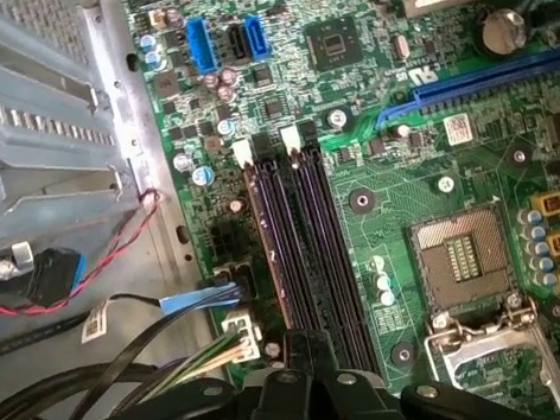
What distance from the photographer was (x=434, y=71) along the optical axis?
0.21m

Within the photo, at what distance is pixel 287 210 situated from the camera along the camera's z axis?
208 mm

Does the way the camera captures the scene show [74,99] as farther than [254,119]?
No

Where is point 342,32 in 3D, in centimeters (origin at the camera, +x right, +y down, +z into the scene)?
(2.8, -8.0, 20.9)

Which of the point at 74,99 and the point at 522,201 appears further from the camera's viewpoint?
the point at 522,201

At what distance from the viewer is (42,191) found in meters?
0.13

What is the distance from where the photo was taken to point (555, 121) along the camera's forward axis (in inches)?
8.39

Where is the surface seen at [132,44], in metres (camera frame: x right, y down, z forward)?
(-0.069, -0.077, 0.216)

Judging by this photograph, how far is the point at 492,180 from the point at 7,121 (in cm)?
19.5

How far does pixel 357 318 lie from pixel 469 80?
117 mm

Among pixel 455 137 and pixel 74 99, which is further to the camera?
pixel 455 137

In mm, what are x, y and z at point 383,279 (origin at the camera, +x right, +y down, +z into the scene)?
(48, 32, 218)

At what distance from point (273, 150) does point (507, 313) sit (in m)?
0.13

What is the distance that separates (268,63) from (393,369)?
6.01 inches

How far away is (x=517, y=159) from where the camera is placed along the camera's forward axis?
21.6 cm

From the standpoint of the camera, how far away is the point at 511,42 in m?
0.21

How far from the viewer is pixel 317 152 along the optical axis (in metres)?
0.20

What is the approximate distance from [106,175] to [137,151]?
0.113ft

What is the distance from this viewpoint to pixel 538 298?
0.727 feet

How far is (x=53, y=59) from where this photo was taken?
0.536 ft

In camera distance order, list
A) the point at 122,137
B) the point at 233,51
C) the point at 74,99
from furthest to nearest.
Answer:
1. the point at 122,137
2. the point at 233,51
3. the point at 74,99

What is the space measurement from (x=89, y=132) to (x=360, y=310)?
137 mm

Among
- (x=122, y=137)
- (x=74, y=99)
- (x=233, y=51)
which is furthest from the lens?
(x=122, y=137)
